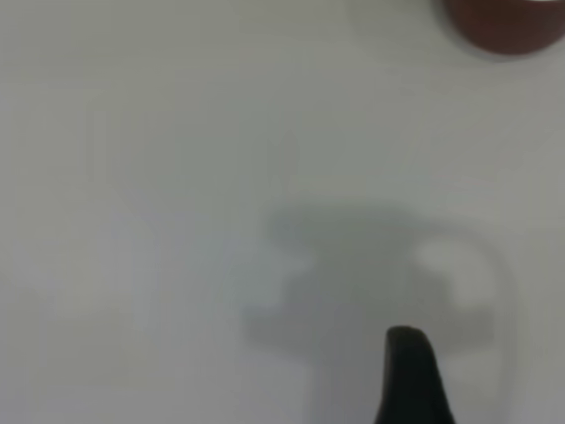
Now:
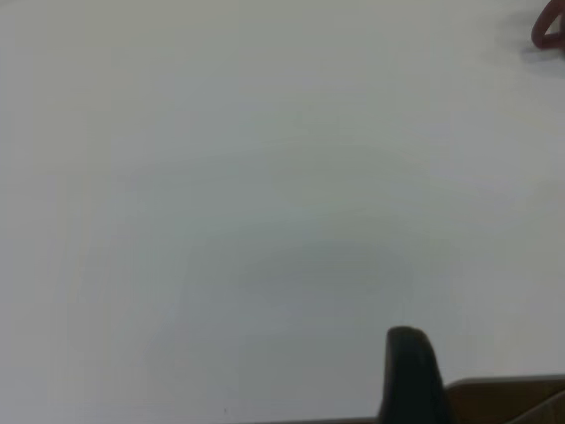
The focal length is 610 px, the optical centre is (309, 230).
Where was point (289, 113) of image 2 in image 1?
[304, 131]
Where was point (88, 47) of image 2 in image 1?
[21, 42]
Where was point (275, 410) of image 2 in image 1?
out of view
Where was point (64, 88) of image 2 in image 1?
[5, 112]
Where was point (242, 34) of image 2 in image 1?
[224, 2]
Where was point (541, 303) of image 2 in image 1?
out of view
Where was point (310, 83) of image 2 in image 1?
[328, 80]
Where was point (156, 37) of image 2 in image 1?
[107, 17]
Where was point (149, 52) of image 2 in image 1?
[102, 44]
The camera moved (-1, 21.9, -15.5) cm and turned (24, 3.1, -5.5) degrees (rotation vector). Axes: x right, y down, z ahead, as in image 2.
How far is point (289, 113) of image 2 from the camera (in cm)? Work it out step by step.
In image 1: (304, 131)
Lens distortion: small
Without the rotation = (304, 131) rotated by (-24, -3.1, 5.5) degrees = (267, 389)
Shift in y = 389 − 113 = 276 px
Pixels from centre = 389 − 230 = 159 px
Depth = (focal length × move down − pixels from centre × move ahead) / shift = (610 × 21.9 − 159 × (-15.5)) / 276 = (13359 − (-2464.5)) / 276 = 15823.5 / 276 = 57.3 cm
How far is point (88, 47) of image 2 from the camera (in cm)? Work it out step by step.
In image 1: (21, 42)
Lens distortion: small
Without the rotation = (21, 42) rotated by (-24, -3.1, 5.5) degrees = (1, 274)
Shift in y = 274 − 47 = 227 px
Pixels from centre = 274 − 230 = 44 px
Depth = (focal length × move down − pixels from centre × move ahead) / shift = (610 × 21.9 − 44 × (-15.5)) / 227 = (13359 − (-682)) / 227 = 14041 / 227 = 61.9 cm
